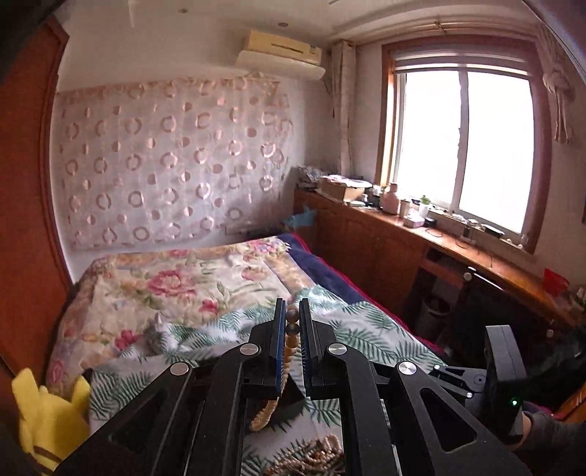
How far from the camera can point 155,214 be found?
1725 mm

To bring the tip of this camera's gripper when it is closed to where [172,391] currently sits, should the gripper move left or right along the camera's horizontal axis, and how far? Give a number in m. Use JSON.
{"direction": "left", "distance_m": 0.035}

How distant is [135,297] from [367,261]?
1.54 m

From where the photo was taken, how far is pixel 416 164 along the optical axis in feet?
5.44

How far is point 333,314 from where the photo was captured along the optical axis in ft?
1.71

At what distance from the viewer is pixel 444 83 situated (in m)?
1.17

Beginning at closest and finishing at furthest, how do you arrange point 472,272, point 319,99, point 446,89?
point 472,272, point 446,89, point 319,99

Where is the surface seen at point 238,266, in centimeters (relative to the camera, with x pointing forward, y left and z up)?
(125.3, 30.7, -9.9)

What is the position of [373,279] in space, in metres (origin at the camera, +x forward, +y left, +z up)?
(1.631, -0.615, -0.233)

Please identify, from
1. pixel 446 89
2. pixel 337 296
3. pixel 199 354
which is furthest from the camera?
pixel 446 89

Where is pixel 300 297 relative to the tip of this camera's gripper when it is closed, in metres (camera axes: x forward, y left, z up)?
(0.799, -0.034, -0.165)

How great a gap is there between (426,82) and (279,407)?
2.31m

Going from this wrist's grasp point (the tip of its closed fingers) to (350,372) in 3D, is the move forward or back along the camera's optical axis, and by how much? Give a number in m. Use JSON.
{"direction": "back", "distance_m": 0.064}

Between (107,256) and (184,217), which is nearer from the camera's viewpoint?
(107,256)

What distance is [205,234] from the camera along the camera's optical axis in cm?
206.0

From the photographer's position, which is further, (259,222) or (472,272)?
(259,222)

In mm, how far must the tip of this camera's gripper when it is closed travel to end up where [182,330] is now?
762

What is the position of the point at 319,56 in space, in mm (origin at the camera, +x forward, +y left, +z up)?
(1628, -264, 1933)

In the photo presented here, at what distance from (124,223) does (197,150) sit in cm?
92.6

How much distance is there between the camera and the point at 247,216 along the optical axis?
2188 millimetres

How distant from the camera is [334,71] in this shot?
5.734 ft

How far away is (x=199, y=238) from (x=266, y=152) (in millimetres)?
1040

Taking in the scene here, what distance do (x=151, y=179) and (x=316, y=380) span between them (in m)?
2.05

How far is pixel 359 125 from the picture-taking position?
6.301 feet

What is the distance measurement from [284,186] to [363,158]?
0.85m

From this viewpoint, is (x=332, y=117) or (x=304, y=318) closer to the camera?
(x=304, y=318)

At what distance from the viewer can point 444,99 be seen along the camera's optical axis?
4.016 feet
